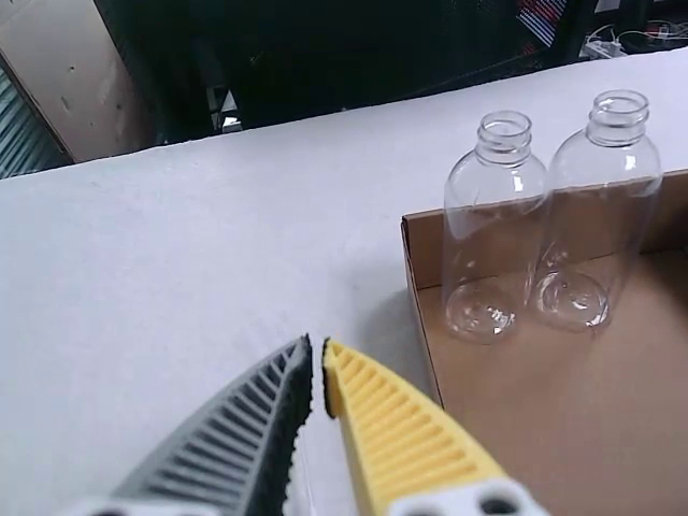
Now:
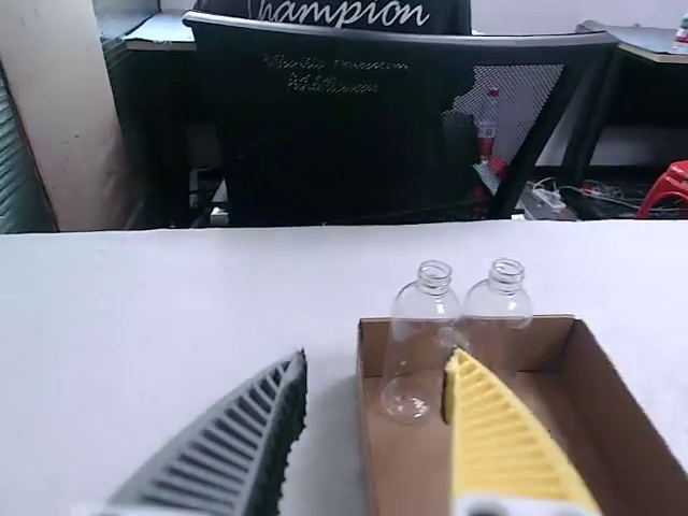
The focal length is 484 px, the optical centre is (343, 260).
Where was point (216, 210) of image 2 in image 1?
[229, 120]
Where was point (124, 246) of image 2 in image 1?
[118, 175]
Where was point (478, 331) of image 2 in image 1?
[578, 209]
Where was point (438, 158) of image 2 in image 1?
[477, 3]
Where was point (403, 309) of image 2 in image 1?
[462, 192]
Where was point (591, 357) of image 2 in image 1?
out of view
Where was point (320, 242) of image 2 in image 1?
[344, 132]
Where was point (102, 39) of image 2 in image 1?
out of view
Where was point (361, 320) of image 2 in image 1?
[405, 218]
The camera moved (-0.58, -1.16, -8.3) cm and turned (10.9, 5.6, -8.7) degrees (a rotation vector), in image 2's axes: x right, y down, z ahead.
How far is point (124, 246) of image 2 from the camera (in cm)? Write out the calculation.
In image 1: (118, 175)
Lens distortion: small
With the camera's turn undone = (118, 175) rotated by (-10.9, -5.6, 8.7) degrees = (73, 228)
Shift in x = 73 - 124 = -51 px
Pixels from centre = 73 - 343 = -270 px
Depth = (focal length * move right - pixels from centre * move ahead) / shift = (484 * (-0.58) - (-270) * (-8.3)) / (-51) = (-280.72 - 2241) / (-51) = -2521.72 / (-51) = 49.4 cm
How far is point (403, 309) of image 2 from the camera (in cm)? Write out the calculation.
In image 1: (462, 192)
Lens distortion: small
With the camera's turn undone = (462, 192) rotated by (-10.9, -5.6, 8.7) degrees = (414, 299)
Shift in x = 414 - 403 = 11 px
Pixels from centre = 414 - 343 = 71 px
Depth = (focal length * move right - pixels from centre * move ahead) / shift = (484 * (-0.58) - 71 * (-8.3)) / 11 = (-280.72 - (-589.3)) / 11 = 308.58 / 11 = 28.1 cm
